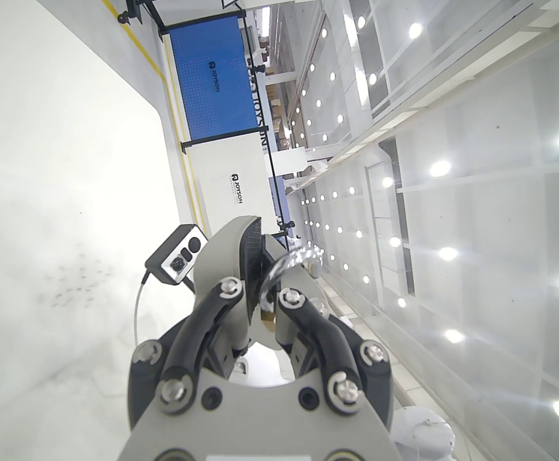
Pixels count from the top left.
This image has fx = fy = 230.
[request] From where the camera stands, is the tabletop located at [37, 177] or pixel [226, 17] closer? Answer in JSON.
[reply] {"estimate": "tabletop located at [37, 177]"}
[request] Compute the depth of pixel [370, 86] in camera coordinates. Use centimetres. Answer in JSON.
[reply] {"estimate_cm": 481.1}
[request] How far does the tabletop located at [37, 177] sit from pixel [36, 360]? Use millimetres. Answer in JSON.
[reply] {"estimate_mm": 185}
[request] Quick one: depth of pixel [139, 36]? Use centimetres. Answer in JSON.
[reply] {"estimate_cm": 208.0}
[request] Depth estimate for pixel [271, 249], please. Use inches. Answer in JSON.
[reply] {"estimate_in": 5.0}
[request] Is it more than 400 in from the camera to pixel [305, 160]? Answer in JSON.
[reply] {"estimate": false}
